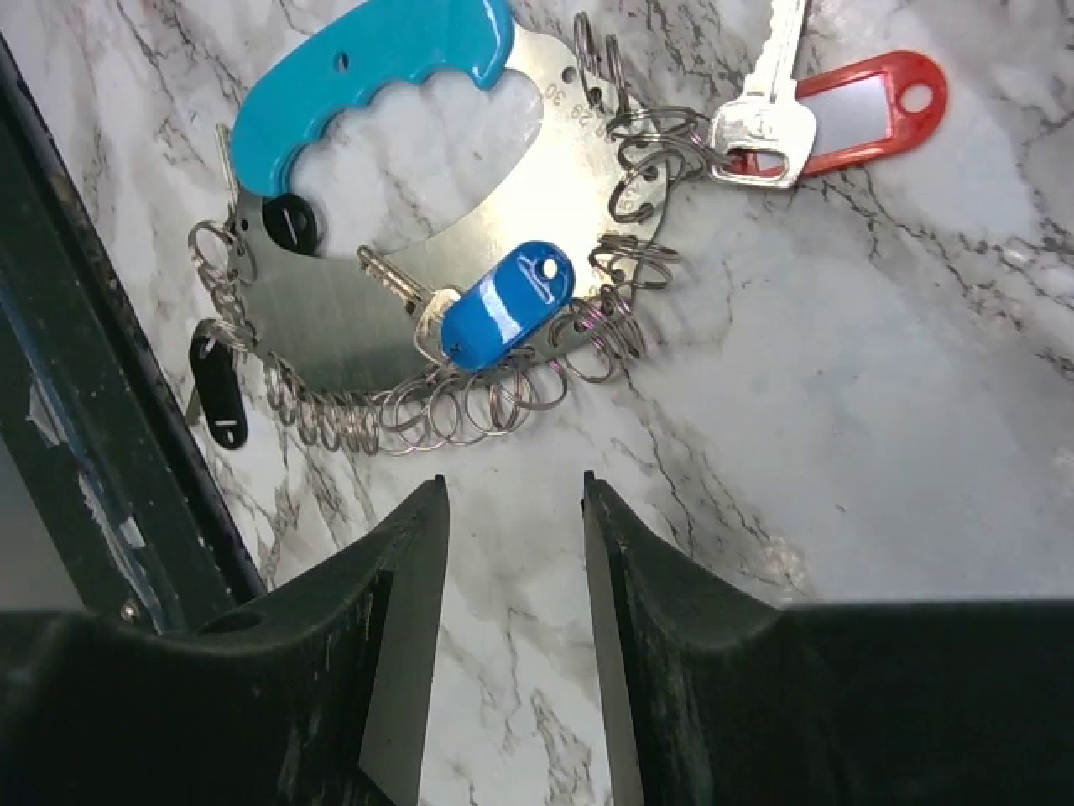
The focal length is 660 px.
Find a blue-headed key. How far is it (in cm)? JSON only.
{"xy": [509, 303], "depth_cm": 19.7}
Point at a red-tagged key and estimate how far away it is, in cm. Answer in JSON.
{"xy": [839, 115], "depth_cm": 15.5}
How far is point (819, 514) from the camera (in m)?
0.177
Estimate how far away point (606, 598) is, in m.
0.105
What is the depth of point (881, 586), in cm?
17.3
